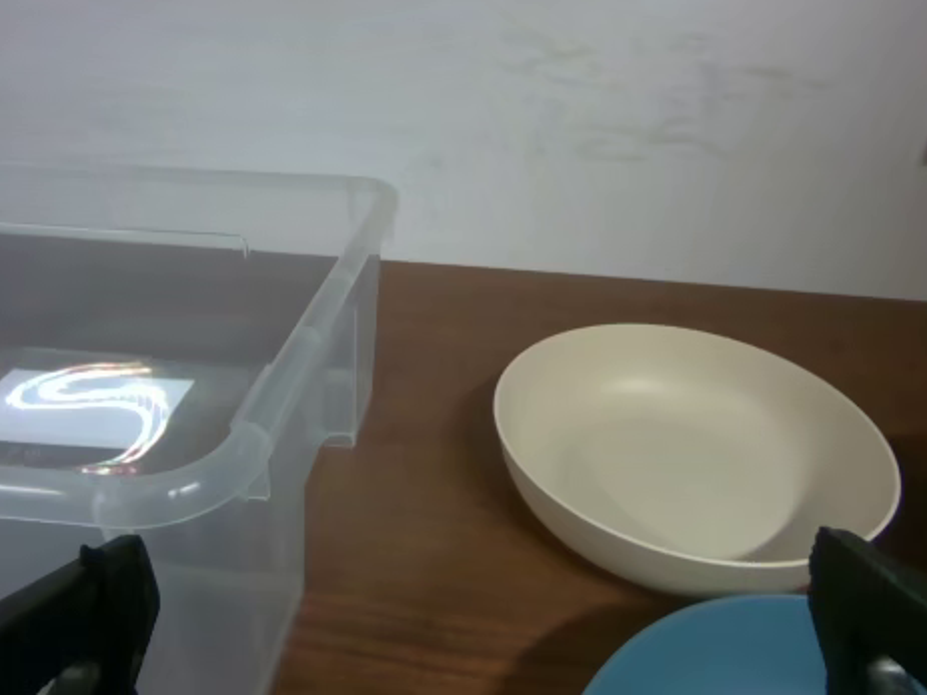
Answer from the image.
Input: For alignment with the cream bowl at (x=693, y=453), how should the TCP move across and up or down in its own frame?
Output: right 13.4 centimetres and down 15.6 centimetres
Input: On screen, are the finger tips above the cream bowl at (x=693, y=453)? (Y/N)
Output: N
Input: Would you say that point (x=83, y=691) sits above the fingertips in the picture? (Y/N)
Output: N
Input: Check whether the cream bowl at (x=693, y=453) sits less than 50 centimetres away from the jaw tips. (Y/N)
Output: Y
